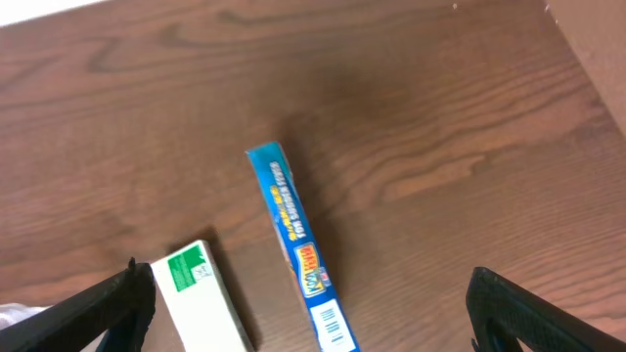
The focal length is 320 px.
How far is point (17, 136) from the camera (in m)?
0.358
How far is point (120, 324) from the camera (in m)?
0.082
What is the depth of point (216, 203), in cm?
33.6
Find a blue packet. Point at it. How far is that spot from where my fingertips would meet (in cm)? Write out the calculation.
Where the fingertips would meet: pixel (309, 291), depth ≈ 9.5 cm
Blue packet: pixel (334, 330), depth ≈ 20.9 cm
Forward = object depth - fingertip depth = 20.9 - 9.5 = 11.4 cm
Right of the fingertips ≈ 1.6 cm
Down from the fingertips ≈ 6.9 cm
Distance = √(forward² + right² + down²) = √(11.4² + 1.6² + 6.9²) = 13.4 cm
